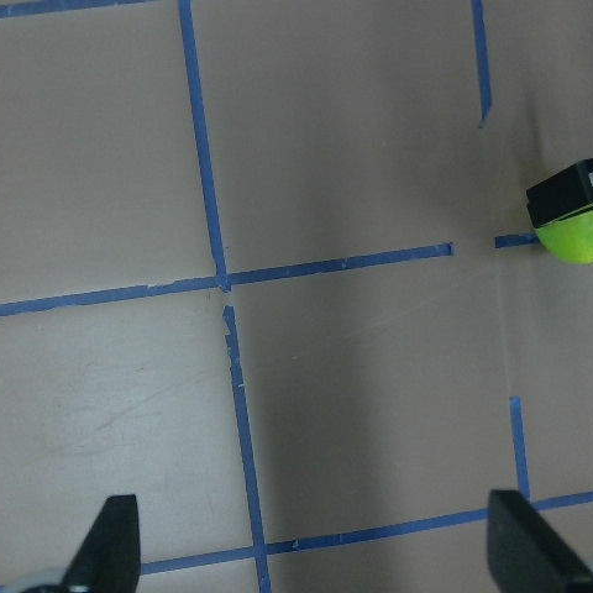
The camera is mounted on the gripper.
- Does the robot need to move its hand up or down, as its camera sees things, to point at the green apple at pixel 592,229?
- up
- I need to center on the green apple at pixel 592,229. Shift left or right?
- right
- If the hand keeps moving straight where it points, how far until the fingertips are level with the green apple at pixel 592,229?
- 0.280 metres
